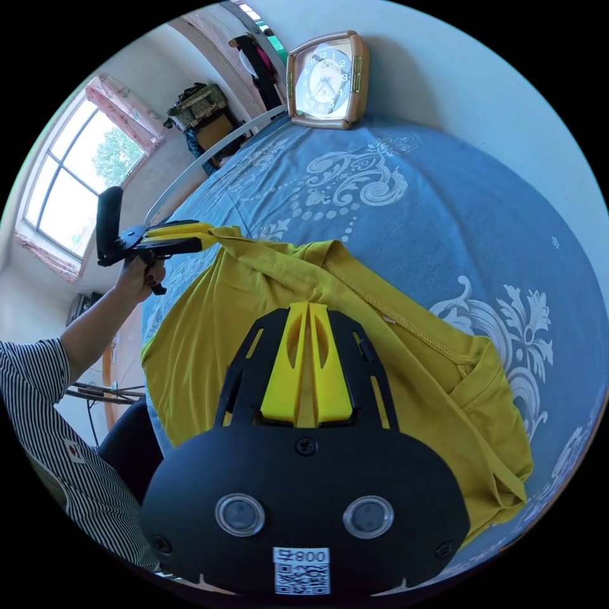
| point 214,189 observed depth (inches) | 28 |
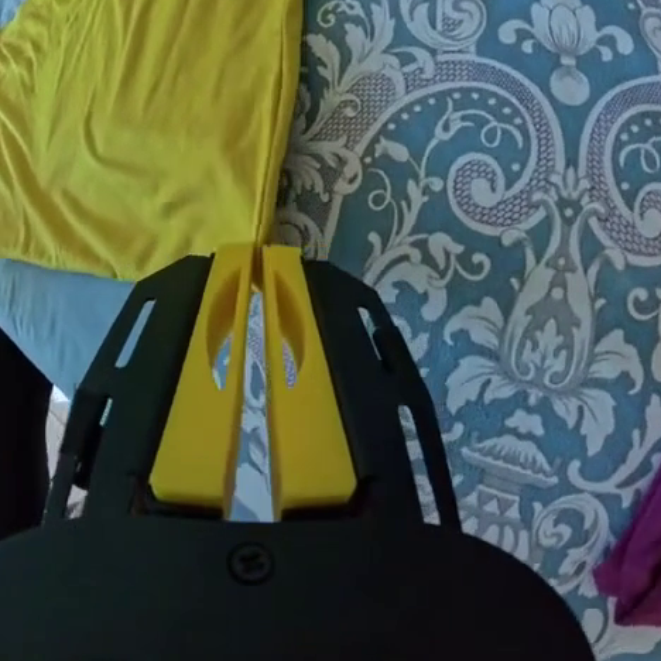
| point 582,315 observed depth (inches) | 9 |
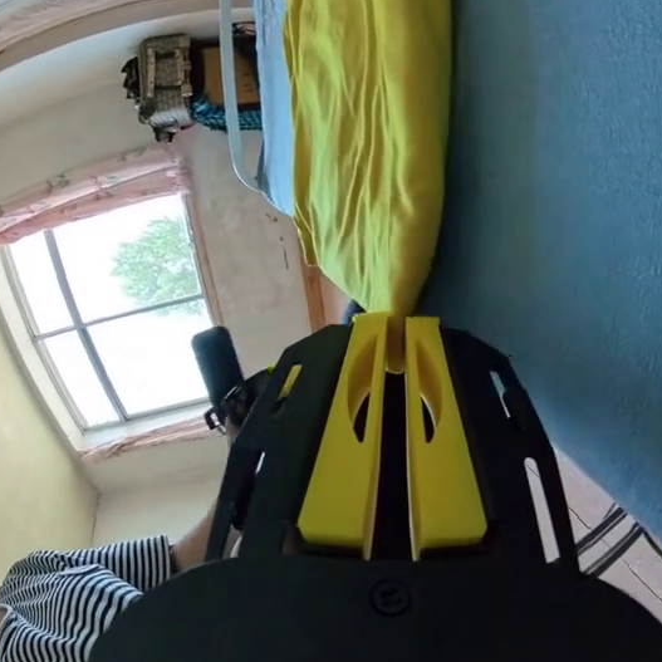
| point 290,327 observed depth (inches) | 196 |
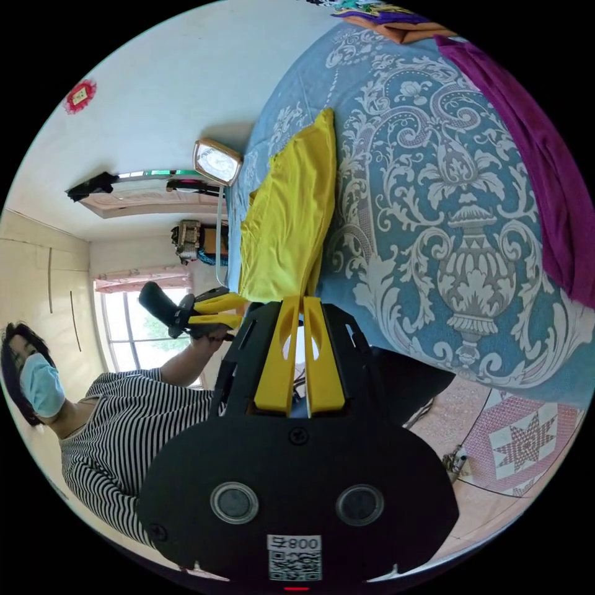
| point 169,189 observed depth (inches) | 62 |
